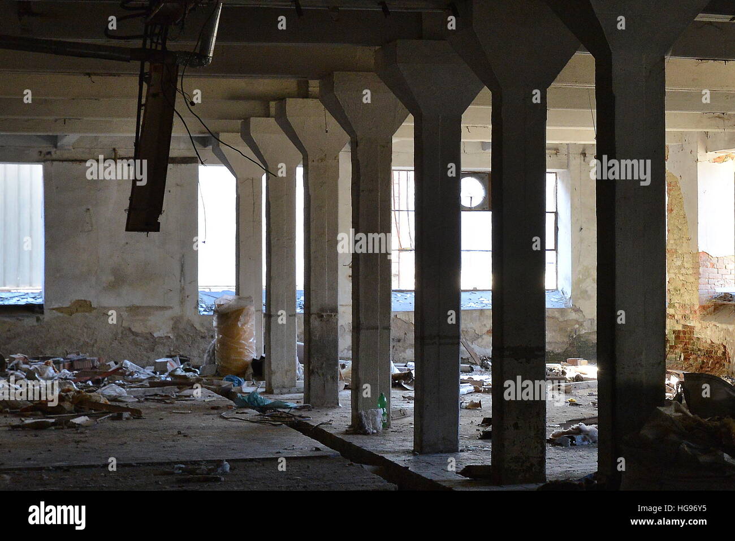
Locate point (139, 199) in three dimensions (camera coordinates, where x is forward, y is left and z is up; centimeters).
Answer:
(744, 201, 62)

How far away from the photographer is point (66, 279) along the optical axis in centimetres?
1734

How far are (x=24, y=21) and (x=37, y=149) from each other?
929 cm

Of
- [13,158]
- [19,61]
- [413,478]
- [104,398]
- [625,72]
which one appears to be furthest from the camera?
[13,158]

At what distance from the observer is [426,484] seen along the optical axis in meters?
7.13

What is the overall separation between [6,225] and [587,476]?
14.8 metres

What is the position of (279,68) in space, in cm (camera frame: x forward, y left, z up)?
(1047, 109, 250)

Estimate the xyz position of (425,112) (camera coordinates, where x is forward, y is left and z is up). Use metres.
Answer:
(8.26, -0.57, 1.54)

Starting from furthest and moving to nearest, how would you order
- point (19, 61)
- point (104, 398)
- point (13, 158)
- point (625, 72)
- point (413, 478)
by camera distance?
point (13, 158) → point (104, 398) → point (19, 61) → point (413, 478) → point (625, 72)

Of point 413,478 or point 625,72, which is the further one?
point 413,478

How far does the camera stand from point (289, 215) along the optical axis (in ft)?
45.5

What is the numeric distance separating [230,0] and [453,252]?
316 cm

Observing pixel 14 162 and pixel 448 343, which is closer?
pixel 448 343

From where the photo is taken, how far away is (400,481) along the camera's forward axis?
25.3 feet

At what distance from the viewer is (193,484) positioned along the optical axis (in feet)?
22.8

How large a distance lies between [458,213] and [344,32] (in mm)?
2235

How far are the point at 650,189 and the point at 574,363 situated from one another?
12.9 metres

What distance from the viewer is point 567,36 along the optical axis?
22.9 feet

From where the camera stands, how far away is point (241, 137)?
47.4 feet

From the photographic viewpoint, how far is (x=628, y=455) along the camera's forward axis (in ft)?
18.5

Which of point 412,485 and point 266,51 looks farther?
point 266,51

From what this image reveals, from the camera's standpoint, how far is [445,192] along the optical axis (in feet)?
27.2

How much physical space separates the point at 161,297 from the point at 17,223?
3468 millimetres
